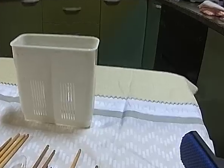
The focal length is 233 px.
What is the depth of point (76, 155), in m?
0.364
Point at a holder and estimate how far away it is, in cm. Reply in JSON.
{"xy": [55, 75], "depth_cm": 38.2}
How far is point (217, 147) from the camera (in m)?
0.946
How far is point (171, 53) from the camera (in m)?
1.480
